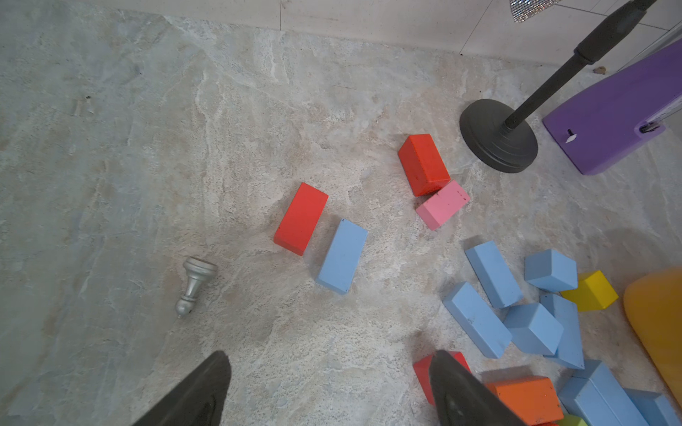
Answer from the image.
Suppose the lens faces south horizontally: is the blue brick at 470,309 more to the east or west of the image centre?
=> West
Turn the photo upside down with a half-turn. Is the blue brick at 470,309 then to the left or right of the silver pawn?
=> Left
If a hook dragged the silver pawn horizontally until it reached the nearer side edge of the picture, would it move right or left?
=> Left
